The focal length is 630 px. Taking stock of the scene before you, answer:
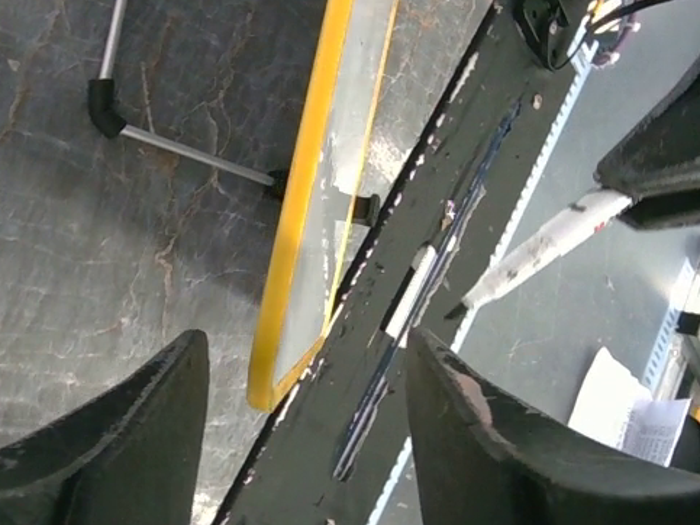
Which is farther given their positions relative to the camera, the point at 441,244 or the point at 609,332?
the point at 609,332

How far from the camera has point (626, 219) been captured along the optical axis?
0.175 meters

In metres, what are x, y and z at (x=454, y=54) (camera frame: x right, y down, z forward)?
(0.071, -0.142, 0.433)

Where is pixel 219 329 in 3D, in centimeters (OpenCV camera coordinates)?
(-6.9, 3.6, 32.7)

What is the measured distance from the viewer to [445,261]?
0.449 metres

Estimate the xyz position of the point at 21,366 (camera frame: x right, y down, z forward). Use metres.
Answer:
(-0.141, 0.044, 0.259)

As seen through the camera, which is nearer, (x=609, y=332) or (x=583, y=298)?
(x=583, y=298)

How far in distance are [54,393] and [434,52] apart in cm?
30.9

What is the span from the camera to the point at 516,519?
0.062m

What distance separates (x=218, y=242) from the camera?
32.1 centimetres

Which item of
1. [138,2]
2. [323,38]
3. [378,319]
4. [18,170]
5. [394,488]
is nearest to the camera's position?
[323,38]

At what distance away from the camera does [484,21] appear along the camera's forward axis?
18.10 inches

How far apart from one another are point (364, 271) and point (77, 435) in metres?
0.319

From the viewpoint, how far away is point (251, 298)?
0.339 m

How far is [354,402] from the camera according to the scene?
405mm

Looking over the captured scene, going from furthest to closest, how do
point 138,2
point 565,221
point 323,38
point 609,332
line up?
point 609,332 > point 138,2 > point 565,221 > point 323,38

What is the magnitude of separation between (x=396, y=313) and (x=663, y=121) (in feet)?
0.895

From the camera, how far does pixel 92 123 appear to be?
0.268 meters

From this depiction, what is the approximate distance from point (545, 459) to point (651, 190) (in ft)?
0.354

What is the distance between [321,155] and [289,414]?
0.252 meters

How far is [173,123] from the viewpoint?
294 millimetres

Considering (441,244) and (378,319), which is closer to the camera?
(378,319)

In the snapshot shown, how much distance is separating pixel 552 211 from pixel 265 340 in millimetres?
447
